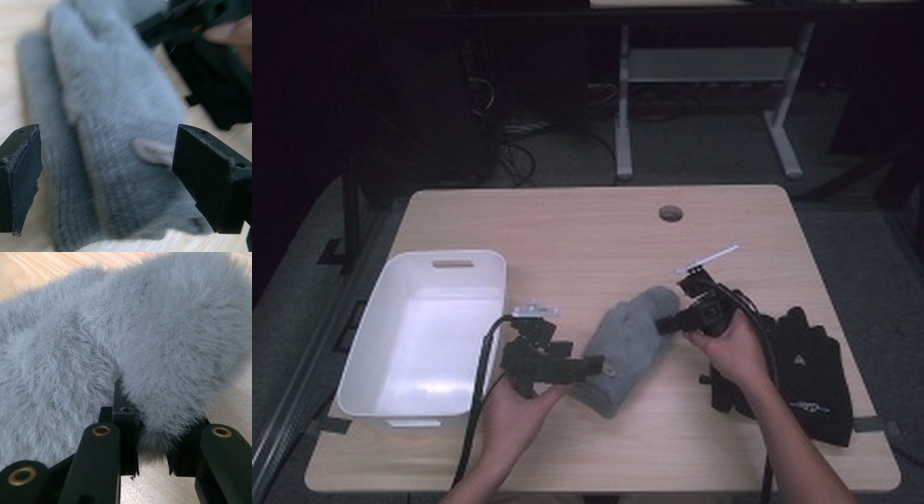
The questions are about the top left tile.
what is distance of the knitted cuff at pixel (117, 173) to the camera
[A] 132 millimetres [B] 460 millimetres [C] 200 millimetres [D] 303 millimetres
A
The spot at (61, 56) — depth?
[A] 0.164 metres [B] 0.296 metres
A
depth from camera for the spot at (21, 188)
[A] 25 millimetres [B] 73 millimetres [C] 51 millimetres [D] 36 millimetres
B
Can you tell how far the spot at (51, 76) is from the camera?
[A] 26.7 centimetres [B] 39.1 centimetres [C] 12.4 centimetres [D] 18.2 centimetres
D
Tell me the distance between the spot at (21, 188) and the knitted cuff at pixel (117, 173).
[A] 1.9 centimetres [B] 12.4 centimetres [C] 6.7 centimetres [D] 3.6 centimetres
C
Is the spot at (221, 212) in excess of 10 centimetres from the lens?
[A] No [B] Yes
A
